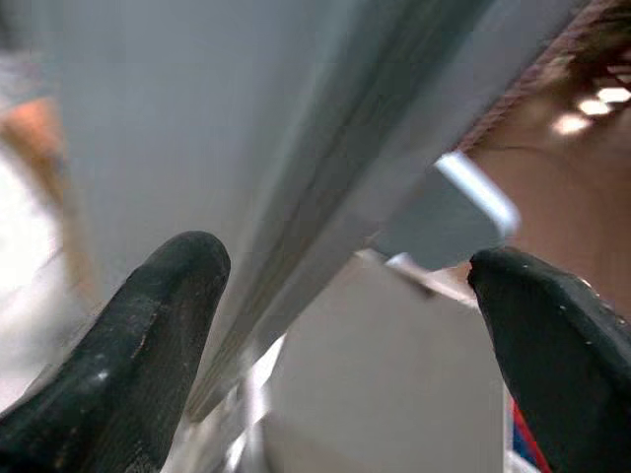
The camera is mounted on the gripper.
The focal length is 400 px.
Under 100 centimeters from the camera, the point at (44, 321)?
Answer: yep
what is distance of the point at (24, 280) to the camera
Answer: approx. 82.9 centimeters
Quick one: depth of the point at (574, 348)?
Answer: approx. 6.6 centimeters
